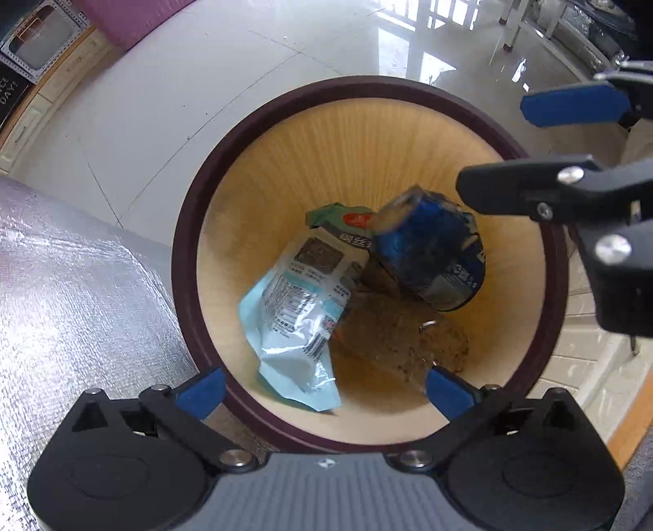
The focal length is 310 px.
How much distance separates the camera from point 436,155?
0.208 metres

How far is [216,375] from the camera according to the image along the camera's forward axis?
4.86 inches

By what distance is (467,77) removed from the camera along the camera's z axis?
0.689 m

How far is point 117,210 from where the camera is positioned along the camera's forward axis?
0.764 m

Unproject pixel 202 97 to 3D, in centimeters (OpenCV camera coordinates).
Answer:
(-40.4, -64.5, 77.1)

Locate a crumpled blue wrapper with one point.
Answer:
[429,253]

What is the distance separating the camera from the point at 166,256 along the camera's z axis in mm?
461

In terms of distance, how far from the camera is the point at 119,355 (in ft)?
0.688

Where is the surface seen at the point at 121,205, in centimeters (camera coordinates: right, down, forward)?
(-64.4, -28.4, 76.4)

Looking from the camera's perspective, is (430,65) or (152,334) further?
(430,65)

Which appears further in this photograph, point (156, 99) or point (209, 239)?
point (156, 99)

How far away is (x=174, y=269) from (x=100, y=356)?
0.365ft

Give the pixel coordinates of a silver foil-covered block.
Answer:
(61, 286)

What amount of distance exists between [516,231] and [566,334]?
0.353 meters

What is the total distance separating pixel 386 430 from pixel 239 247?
0.162m

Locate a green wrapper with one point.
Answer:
[339,217]

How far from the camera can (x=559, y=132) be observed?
0.645m

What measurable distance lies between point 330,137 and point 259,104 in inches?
28.46

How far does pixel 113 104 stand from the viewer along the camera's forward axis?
0.829 meters

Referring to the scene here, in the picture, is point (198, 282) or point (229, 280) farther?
point (229, 280)
